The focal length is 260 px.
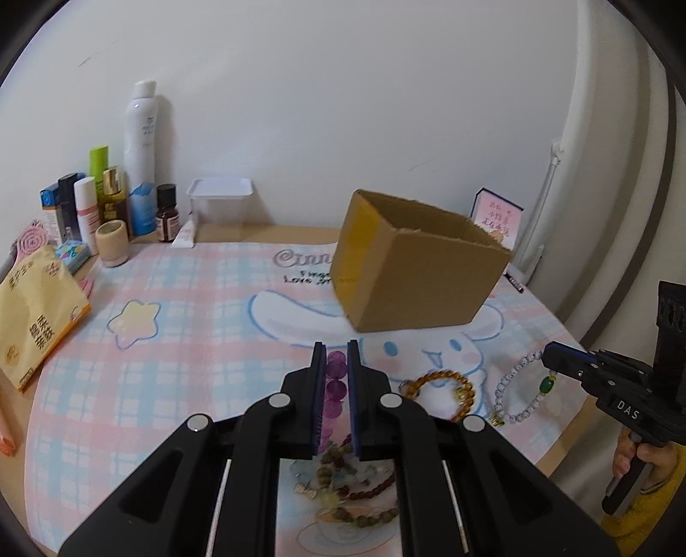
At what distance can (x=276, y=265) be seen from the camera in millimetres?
336

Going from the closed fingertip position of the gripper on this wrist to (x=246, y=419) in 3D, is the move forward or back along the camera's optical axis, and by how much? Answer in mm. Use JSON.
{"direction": "back", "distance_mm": 62}

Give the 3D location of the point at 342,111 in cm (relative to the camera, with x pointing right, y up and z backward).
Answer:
(0.5, 29.3, -36.7)

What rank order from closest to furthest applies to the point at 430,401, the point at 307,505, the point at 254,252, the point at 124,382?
the point at 307,505 < the point at 124,382 < the point at 430,401 < the point at 254,252

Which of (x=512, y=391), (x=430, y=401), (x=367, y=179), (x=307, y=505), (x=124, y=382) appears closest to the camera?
(x=307, y=505)

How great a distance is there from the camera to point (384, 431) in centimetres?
7.1

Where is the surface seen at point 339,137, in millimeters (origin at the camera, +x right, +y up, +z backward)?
(0, 254, -395)

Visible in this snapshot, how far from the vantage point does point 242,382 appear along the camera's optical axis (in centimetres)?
19.2

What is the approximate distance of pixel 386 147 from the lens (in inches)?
16.86

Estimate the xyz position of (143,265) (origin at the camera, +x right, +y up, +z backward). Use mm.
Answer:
(-250, 29, -268)

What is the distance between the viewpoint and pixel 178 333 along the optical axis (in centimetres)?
20.9

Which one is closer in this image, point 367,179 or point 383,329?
point 383,329

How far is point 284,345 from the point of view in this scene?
0.770ft

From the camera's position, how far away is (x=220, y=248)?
1.107ft

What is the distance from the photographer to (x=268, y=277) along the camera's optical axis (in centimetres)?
30.9

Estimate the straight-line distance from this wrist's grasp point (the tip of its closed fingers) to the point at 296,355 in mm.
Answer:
109

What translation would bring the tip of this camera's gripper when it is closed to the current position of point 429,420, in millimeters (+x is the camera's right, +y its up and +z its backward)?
(28, -6, 61)

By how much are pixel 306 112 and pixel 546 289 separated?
0.731 m

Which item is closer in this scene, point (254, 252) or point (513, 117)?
point (254, 252)

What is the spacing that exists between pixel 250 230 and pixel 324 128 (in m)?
0.209

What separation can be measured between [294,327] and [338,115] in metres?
0.347

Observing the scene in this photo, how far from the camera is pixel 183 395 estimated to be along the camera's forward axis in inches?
6.52

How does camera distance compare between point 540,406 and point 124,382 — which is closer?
point 124,382

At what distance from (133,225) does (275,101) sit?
11.54 inches

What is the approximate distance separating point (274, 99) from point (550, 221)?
2.628ft

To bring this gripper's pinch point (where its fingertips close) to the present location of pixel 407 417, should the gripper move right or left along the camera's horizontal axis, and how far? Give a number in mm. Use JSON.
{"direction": "right", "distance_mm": 21}

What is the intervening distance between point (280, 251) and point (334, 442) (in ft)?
0.890
